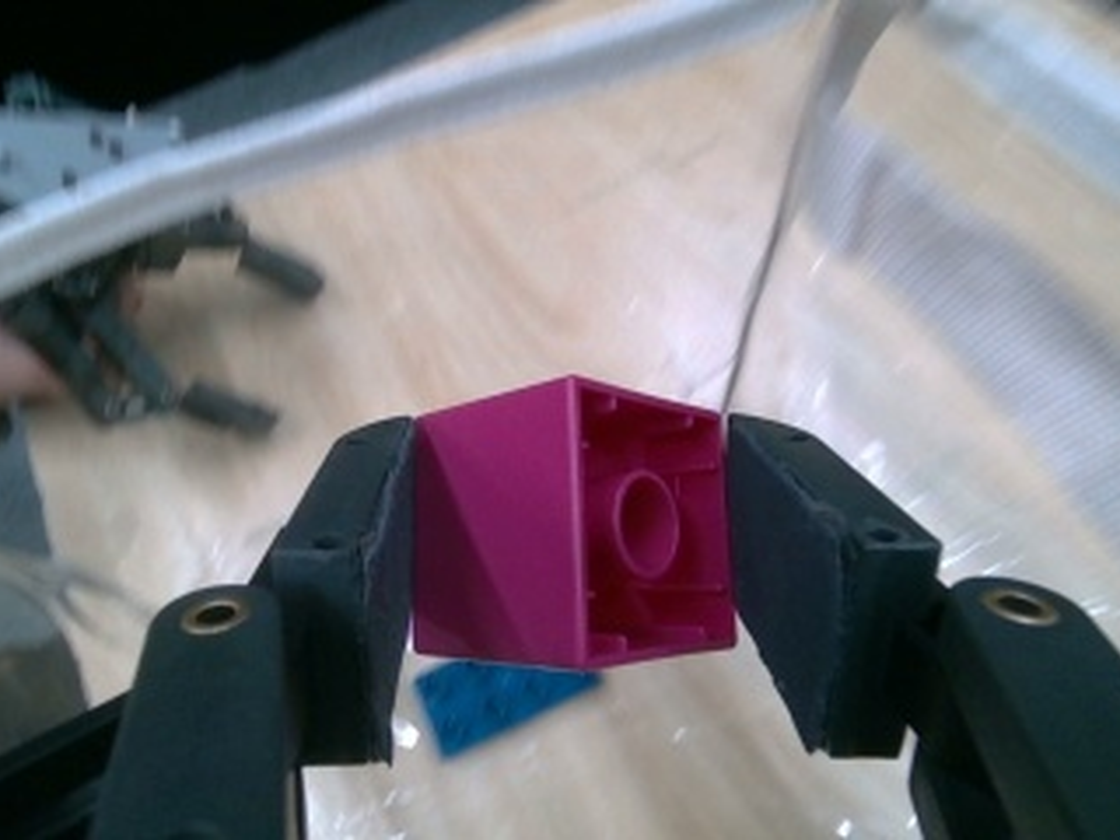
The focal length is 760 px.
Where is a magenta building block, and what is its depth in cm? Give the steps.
Position in the image: (572, 533)
Edge pixels: (574, 379), (574, 666)
Size in pixels = 666 - 379 = 287 px
Actual size ~ 3.2 cm
Depth = focal length * actual size / size in pixels = 760 * 3.2 / 287 = 8.5 cm
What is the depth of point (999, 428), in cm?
30.5
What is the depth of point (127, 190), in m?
0.133
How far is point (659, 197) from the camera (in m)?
0.383
